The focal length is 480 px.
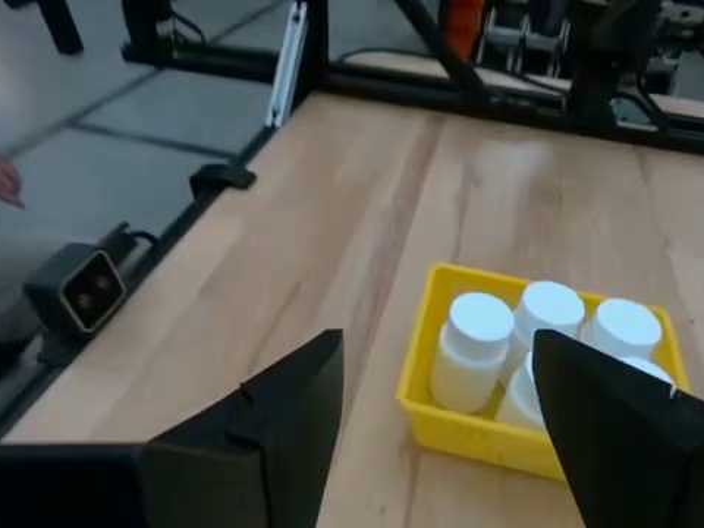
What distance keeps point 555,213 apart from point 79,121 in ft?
8.036

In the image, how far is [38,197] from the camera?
185.8 cm

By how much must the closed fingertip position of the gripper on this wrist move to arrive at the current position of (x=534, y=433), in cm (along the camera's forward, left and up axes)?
(13.1, -7.5, -6.9)

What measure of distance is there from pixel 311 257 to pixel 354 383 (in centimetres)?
12.9

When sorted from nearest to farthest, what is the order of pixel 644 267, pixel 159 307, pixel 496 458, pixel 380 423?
pixel 496 458
pixel 380 423
pixel 159 307
pixel 644 267

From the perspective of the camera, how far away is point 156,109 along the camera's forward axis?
2433mm

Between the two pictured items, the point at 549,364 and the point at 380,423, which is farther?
the point at 380,423

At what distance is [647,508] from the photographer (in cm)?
6.3

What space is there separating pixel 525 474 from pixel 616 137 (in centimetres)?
47.0

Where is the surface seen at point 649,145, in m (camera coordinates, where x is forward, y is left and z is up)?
(0.561, -0.370, 0.147)

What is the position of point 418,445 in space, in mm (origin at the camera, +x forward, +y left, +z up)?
(281, -40, -108)

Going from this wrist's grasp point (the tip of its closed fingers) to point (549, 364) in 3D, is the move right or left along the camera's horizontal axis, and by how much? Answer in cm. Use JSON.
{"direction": "right", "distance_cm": 2.0}

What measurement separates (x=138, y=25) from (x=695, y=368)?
29.45 inches

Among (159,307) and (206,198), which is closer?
(159,307)

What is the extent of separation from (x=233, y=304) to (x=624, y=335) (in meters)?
0.263

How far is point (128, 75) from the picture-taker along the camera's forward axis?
2716 mm

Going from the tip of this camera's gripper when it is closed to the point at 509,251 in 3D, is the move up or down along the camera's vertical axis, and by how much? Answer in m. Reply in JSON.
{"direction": "up", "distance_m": 0.030}

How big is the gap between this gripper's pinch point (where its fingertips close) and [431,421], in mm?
159

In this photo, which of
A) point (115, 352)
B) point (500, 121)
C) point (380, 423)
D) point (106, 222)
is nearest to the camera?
point (380, 423)

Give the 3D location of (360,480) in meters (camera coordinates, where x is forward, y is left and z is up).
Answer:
(0.266, -0.005, -0.121)

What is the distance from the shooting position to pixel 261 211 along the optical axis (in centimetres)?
45.1

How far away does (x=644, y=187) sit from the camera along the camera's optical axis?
49.5 cm

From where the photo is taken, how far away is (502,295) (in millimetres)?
309

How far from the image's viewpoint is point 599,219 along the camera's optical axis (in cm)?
44.8

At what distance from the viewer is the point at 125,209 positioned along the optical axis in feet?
5.973

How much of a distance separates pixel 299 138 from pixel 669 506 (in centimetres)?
53.7

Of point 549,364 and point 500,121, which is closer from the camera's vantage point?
point 549,364
